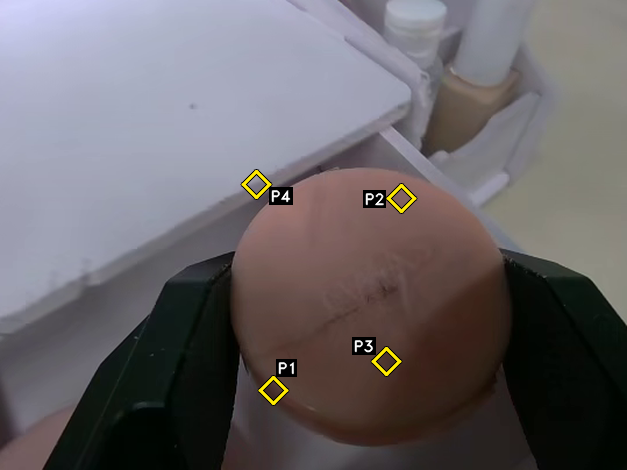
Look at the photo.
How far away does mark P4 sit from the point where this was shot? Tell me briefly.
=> I'd estimate 117 mm.
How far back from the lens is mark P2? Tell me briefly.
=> It's 90 mm away.
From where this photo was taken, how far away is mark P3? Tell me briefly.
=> About 76 mm.
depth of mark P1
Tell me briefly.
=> The depth is 76 mm.
